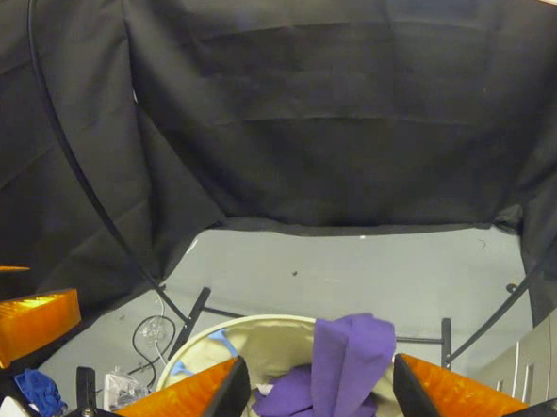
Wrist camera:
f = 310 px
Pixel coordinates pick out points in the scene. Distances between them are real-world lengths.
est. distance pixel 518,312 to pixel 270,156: 109.8 centimeters
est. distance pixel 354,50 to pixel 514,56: 48.7 centimeters
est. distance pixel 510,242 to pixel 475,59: 87.1 centimeters
